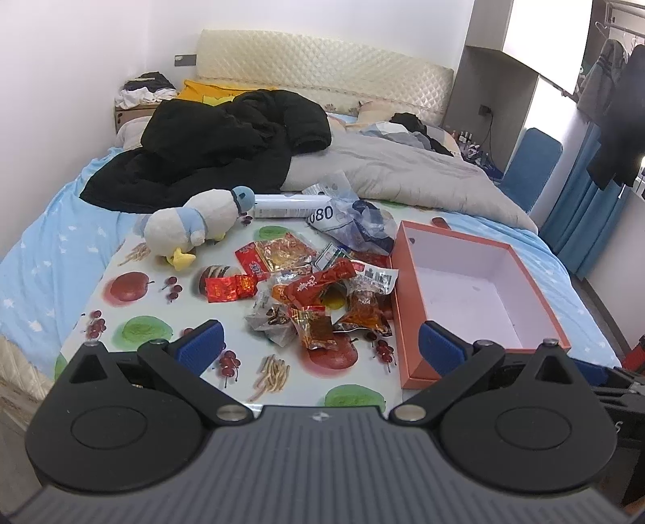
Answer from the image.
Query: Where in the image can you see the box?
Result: (476,290)
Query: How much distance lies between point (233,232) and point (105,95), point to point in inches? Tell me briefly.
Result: Roughly 60.7 inches in a straight line.
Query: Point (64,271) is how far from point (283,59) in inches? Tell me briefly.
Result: Close to 71.7 inches.
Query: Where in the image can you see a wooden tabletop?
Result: I can't find the wooden tabletop in this picture.
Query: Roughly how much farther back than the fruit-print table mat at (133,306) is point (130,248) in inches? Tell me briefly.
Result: 4.4 inches farther.
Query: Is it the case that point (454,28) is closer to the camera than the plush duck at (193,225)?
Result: no
